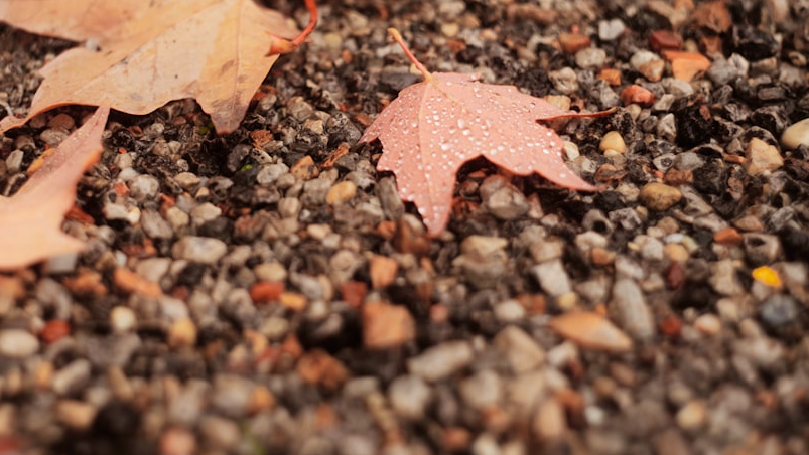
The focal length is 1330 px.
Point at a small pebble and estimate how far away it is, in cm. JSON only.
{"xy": [591, 331], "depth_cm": 25.2}
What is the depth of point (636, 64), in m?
0.30
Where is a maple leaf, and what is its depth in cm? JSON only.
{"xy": [137, 30], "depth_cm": 29.0}
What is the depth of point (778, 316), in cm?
25.4
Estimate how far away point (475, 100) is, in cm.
27.7
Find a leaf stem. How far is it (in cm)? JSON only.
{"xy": [309, 27], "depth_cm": 28.9}
